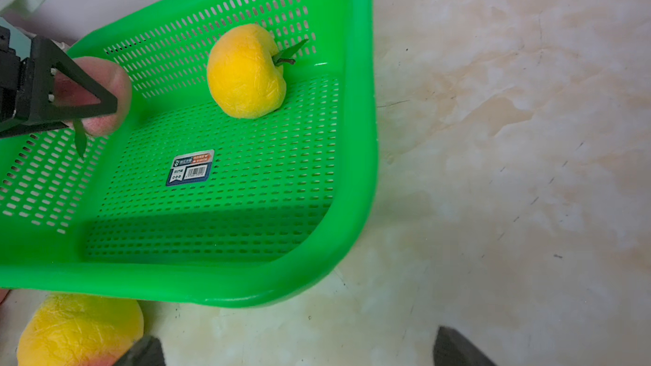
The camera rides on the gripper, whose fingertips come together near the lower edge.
Which way must you shift to be aligned with the green basket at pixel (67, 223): left or right?
left
Please find the distance between the small label and the gripper's fingertips. Use centimetres.
26.5 centimetres
What distance along the pointing axis separates the jaws from the green basket in centimetres?
21.4 centimetres
